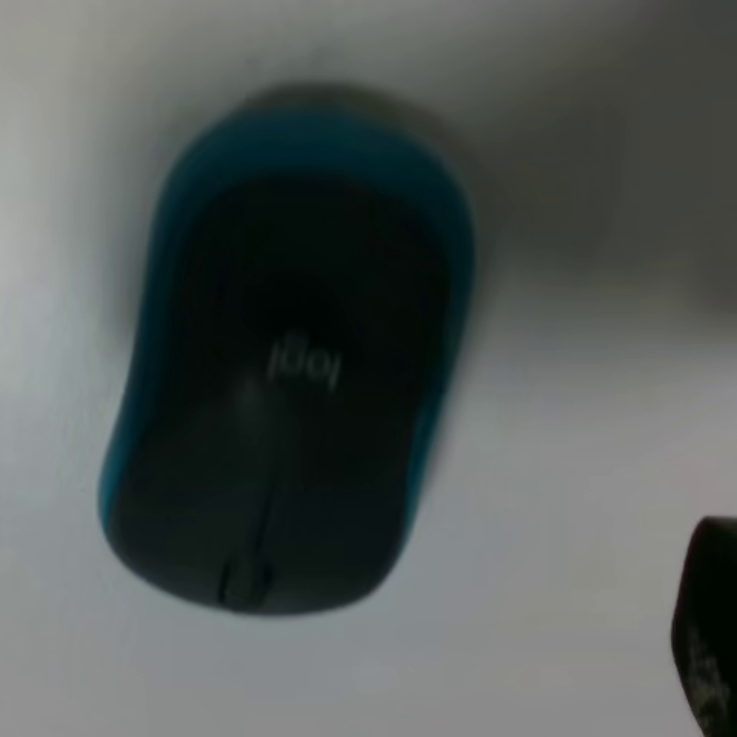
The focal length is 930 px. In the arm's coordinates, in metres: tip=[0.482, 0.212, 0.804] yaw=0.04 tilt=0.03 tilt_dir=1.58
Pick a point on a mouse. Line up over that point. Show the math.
Mouse: pixel (309, 284)
Where the gripper would land: (273, 481)
Offset right in the picture: about 0.005 m
Offset up in the picture: about 0.034 m
Picture right, in the arm's axes = (cos(yaw), sin(yaw)) = (cos(0.04), sin(0.04)) = (0.999, 0.040)
Picture up, in the arm's axes = (-sin(yaw), cos(yaw)) = (-0.040, 0.999)
Move = offset right * picture right + offset up * picture up = 0.005 * (0.999, 0.040) + 0.034 * (-0.040, 0.999) = (0.004, 0.034) m
Target = tip + move = (0.482, 0.212) + (0.004, 0.034) = (0.486, 0.246) m
Distance to move = sqrt(0.004^2 + 0.034^2) = 0.034 m
Lined up to begin with (within 0.02 m)? 0.034 >= 0.02, so no
